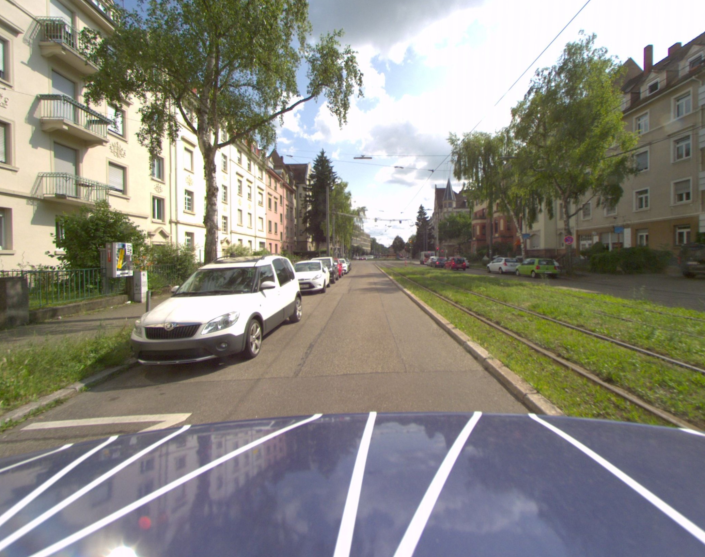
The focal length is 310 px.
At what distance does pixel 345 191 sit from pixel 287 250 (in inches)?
633

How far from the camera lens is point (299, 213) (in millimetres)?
61893

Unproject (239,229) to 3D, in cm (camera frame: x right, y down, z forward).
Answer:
(-1191, -523, 3363)

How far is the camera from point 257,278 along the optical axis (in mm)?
5757

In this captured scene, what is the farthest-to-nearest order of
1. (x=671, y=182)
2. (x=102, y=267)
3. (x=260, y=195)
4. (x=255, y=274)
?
(x=260, y=195), (x=671, y=182), (x=102, y=267), (x=255, y=274)

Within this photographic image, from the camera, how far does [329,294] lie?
45.9ft

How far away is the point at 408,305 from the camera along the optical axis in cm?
1007

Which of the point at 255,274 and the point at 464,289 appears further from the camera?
the point at 464,289

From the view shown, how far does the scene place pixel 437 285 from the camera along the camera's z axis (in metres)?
15.6

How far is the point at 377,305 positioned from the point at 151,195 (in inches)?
704

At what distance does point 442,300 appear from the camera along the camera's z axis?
1096 cm

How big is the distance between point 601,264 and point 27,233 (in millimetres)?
32343

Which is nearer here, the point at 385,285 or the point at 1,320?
the point at 1,320

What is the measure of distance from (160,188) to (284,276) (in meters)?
18.8

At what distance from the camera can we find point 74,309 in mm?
8647

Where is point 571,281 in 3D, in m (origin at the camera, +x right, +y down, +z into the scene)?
(14.40, 0.19, 19.41)

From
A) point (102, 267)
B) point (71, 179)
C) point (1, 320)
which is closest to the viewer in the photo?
point (1, 320)

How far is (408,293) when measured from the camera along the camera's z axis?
12.5 m

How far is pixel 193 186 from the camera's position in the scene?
24.7 m

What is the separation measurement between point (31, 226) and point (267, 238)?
2971 centimetres

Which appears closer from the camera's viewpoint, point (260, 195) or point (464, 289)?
point (464, 289)

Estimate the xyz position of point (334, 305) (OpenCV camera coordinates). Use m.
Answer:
(-0.57, 0.90, 10.70)

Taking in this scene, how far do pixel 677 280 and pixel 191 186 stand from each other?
1293 inches
